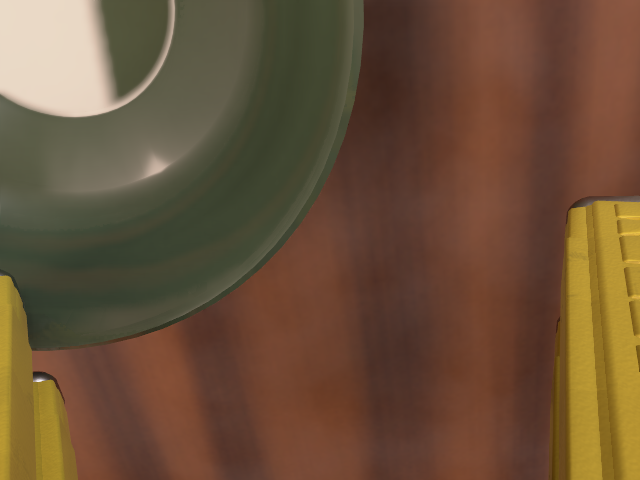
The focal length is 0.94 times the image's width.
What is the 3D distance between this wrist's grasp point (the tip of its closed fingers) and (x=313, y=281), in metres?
0.056

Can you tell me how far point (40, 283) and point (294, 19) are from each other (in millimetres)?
90

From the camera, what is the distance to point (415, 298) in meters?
0.207

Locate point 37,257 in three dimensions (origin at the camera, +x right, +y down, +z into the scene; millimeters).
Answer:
(-74, 5, 158)

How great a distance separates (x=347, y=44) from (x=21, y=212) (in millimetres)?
105

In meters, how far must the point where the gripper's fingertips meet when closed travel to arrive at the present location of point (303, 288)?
0.057

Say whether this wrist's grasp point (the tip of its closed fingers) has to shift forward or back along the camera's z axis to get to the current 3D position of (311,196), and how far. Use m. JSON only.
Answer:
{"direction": "back", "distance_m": 0.020}

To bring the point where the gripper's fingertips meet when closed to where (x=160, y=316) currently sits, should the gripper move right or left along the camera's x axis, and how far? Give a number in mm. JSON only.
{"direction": "left", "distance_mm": 32}

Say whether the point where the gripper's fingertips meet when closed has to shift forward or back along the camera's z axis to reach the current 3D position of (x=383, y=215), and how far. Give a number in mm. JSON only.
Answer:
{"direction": "forward", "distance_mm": 45}

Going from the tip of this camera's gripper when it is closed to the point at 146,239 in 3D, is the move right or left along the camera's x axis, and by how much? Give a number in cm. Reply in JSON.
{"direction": "left", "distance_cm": 4.1}

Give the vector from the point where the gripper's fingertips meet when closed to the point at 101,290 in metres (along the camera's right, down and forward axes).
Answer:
(-0.049, -0.004, 0.004)

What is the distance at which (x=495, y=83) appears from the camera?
17.3 cm

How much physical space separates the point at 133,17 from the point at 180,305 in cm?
7.5

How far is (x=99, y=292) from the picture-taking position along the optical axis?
5.90 inches

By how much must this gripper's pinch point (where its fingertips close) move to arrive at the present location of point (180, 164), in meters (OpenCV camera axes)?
(-0.033, -0.037, 0.017)

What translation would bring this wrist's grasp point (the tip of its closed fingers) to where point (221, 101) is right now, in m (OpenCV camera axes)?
(-0.021, -0.053, 0.010)

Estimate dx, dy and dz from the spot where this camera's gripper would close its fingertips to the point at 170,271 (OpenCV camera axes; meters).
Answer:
(-0.032, -0.009, 0.002)

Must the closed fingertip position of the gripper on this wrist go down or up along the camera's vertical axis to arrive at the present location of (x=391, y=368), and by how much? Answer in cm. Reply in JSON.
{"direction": "down", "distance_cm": 3.0}

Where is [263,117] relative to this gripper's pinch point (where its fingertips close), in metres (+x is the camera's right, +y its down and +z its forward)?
(-0.009, -0.047, 0.004)

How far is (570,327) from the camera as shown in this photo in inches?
3.75
